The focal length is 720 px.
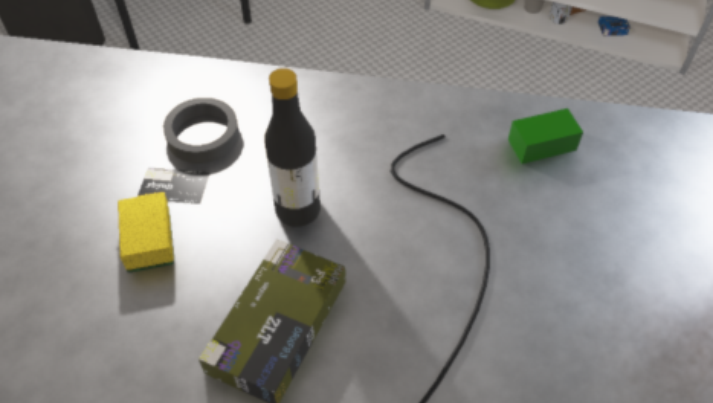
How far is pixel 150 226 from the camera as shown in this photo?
2.890 ft

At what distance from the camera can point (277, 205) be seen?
2.963ft

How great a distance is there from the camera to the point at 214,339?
0.79m

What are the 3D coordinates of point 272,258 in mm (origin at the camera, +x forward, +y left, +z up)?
(850, 99, -67)

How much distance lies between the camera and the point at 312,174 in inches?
33.78

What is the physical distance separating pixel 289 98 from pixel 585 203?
430 mm

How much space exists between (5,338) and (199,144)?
33.0cm

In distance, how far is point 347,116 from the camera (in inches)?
40.84

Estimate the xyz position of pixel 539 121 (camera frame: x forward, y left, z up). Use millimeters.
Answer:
(980, -250, 110)

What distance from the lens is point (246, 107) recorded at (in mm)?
1048

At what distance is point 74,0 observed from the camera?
2.21 metres

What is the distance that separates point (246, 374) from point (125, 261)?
216mm

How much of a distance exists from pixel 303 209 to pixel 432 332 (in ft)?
0.72

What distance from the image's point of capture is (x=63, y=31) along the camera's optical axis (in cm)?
231.6

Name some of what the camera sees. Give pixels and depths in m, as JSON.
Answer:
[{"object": "card", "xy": [176, 185], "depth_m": 0.963}]
